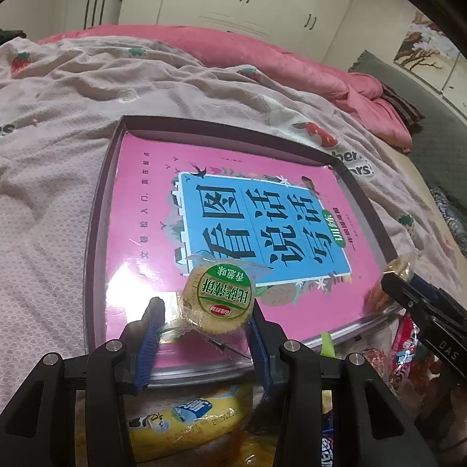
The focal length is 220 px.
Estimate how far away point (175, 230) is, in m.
0.165
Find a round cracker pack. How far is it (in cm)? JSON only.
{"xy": [218, 301], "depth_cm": 10.2}
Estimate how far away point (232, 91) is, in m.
0.304
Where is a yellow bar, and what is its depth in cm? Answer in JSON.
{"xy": [181, 420], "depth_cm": 8.3}
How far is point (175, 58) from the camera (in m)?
0.353
